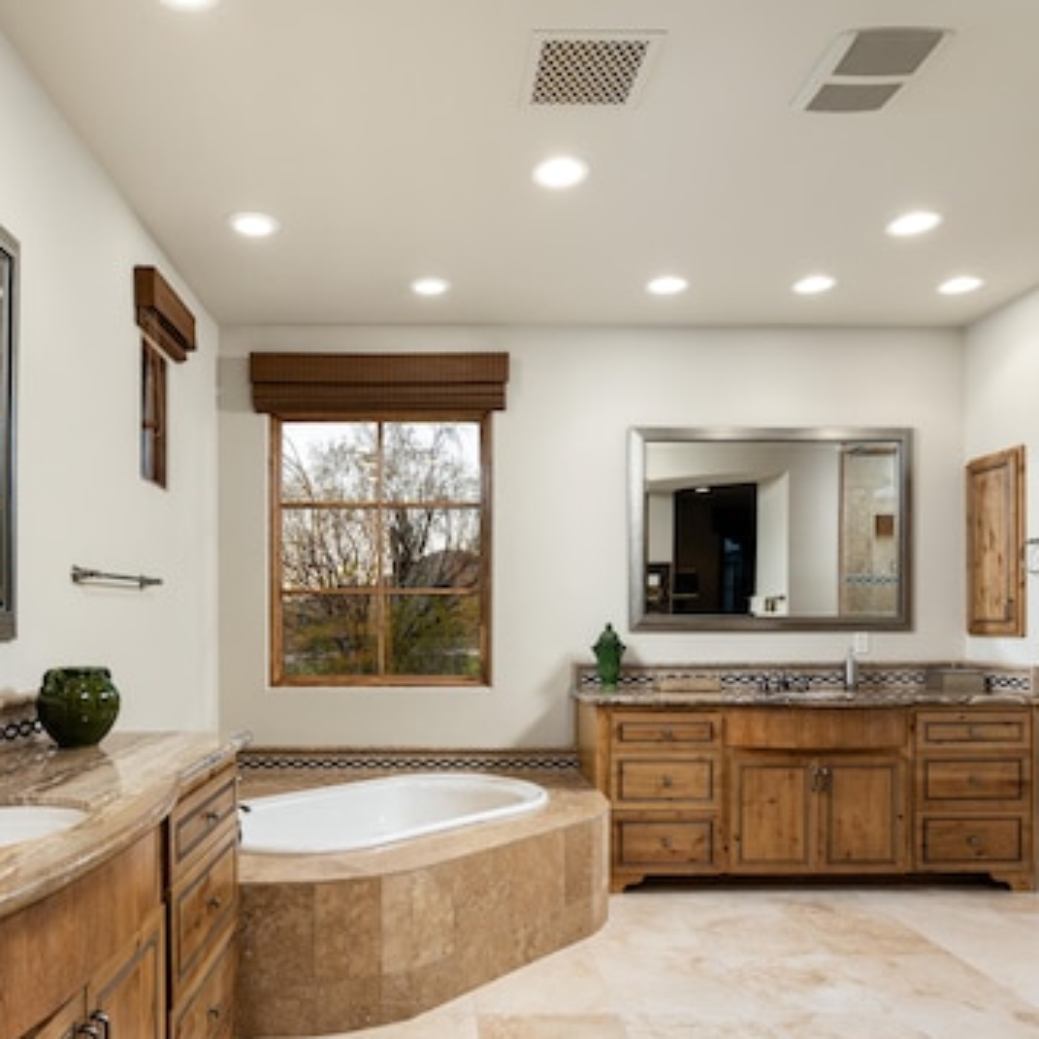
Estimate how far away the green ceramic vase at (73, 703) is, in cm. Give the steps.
Opposite edges: (35, 706), (121, 706)
Physical size ≈ 21.5 cm
Size in the image = 121 − 35 = 86 px
Focal length ≈ 900 px
Distance from the camera = focal length × physical size ÷ size in the image = 900 × 21.5 ÷ 86 = 225.0 cm
